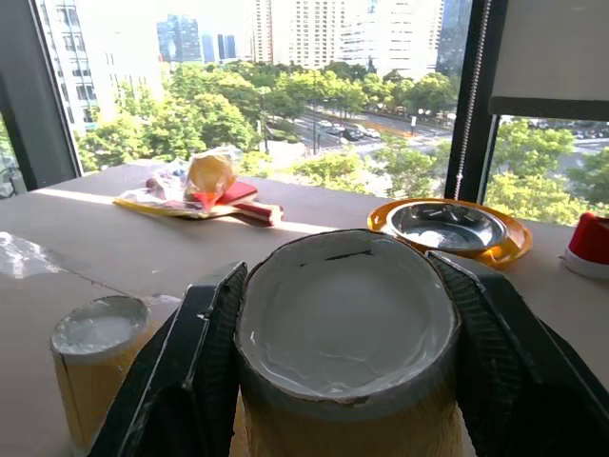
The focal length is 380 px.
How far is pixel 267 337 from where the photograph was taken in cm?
7.9

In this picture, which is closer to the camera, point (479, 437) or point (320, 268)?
point (479, 437)

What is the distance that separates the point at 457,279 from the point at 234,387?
53 mm

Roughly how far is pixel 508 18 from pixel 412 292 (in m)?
0.62

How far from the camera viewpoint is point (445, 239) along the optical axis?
0.44 meters

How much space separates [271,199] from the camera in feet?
2.03

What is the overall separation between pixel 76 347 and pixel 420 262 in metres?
0.19

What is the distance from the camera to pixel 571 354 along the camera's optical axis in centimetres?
6.2

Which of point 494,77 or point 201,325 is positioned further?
point 494,77

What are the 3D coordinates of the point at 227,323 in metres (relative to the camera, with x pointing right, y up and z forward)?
(-0.015, -0.019, 0.079)

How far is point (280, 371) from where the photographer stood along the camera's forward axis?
7.2 cm

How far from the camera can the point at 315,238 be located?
9.6cm

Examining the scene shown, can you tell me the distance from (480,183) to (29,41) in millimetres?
1291

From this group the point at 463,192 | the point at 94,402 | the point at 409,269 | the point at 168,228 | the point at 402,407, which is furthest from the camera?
the point at 463,192

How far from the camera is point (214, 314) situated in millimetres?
73

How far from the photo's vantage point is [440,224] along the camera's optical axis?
1.574 ft

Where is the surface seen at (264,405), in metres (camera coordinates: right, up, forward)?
(-0.007, -0.033, 0.072)

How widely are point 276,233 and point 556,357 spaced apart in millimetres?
452

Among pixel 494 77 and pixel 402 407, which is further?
pixel 494 77

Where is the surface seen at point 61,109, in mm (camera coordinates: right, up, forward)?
(-784, 397, 1212)

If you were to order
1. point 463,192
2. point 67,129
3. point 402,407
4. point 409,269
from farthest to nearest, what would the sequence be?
1. point 67,129
2. point 463,192
3. point 409,269
4. point 402,407

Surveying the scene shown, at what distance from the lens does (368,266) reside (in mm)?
91

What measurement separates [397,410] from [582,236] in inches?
17.32
